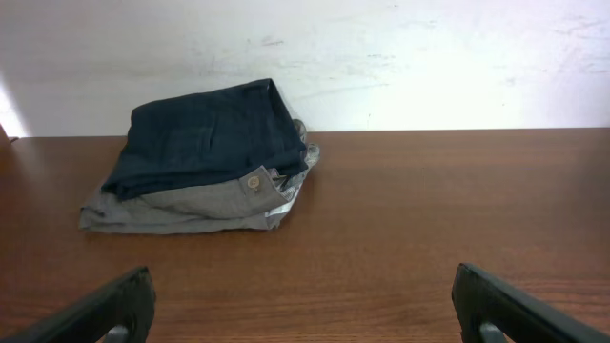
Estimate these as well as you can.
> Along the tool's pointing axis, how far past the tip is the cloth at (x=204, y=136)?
34.5 centimetres
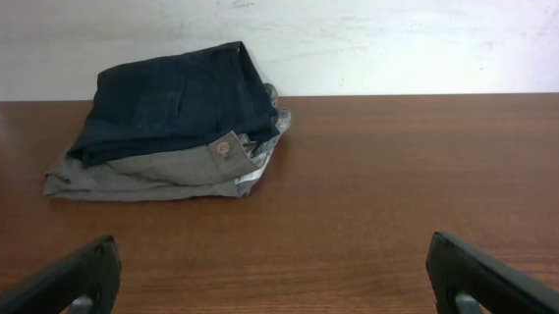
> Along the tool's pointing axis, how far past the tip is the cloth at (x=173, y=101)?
34.6 centimetres
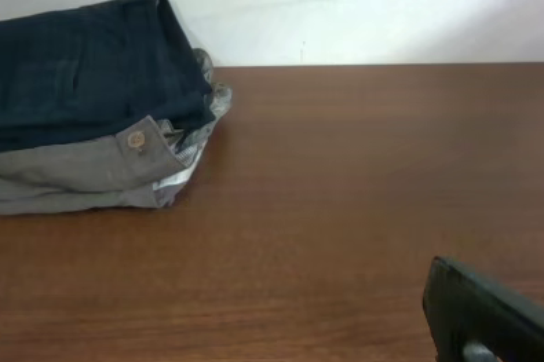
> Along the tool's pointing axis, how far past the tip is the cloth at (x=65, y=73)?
34.6 centimetres
